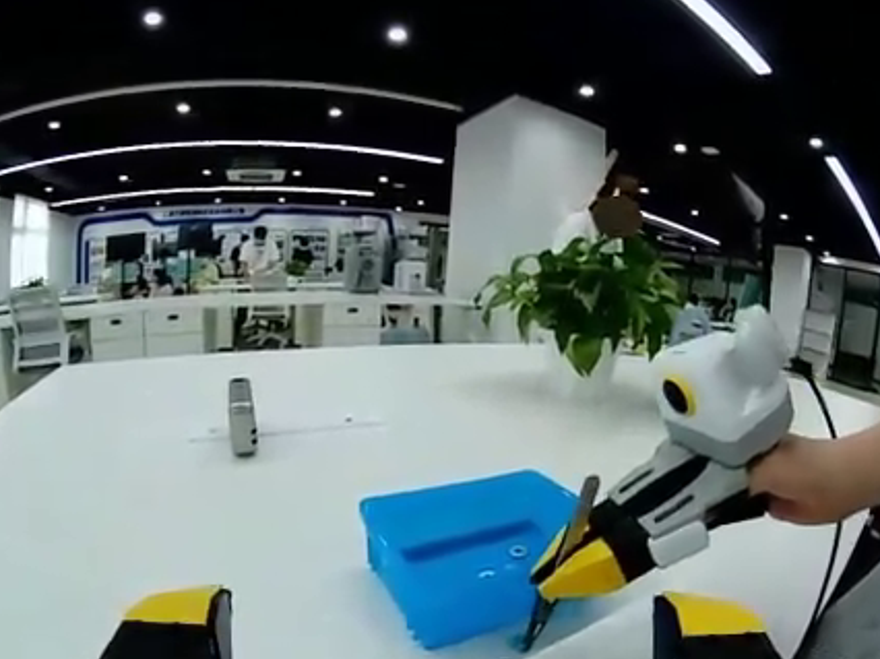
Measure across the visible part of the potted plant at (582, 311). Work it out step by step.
Real span ≈ 25.0 cm
Opposite edges: (563, 251), (604, 379)
Apparent span = √((604 - 563)² + (379 - 251)²) = 134 px
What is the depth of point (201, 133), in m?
3.431
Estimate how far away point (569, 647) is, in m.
0.238
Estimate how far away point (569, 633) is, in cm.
25.1
